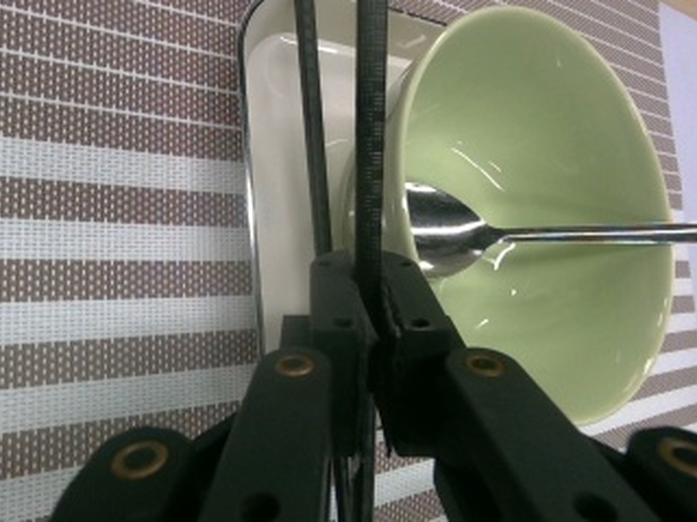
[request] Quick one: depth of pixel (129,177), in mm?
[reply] 138 mm.
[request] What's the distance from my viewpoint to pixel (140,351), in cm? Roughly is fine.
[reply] 13 cm.
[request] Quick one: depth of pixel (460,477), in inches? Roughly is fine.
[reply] 3 in.
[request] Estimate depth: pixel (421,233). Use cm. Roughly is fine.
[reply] 16 cm.
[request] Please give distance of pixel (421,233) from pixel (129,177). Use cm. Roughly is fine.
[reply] 9 cm.
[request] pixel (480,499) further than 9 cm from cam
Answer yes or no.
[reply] No.
